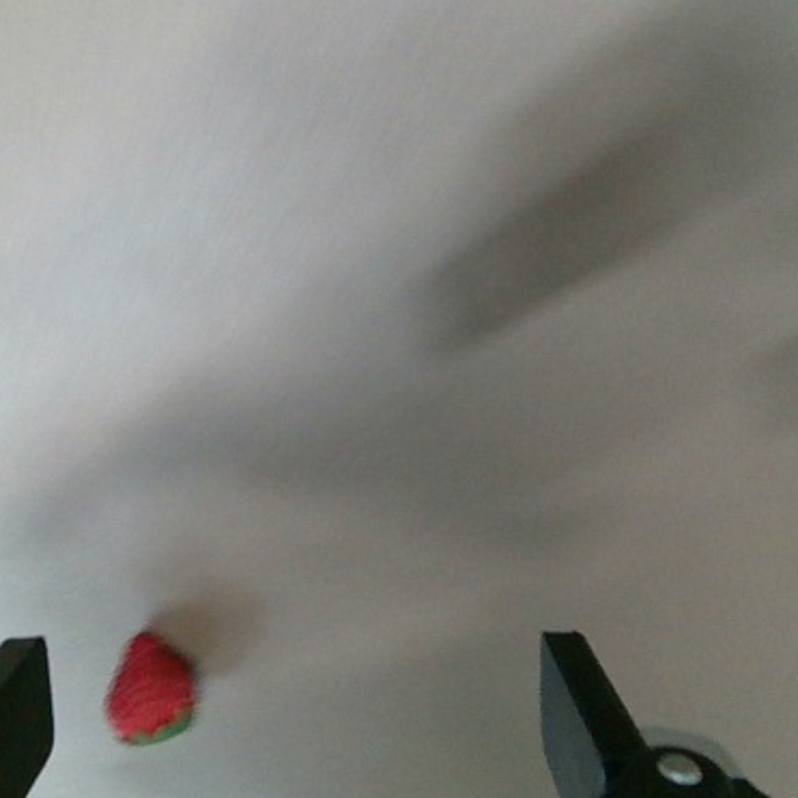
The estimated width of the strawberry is 0.030 metres.
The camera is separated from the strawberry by 0.294 metres.
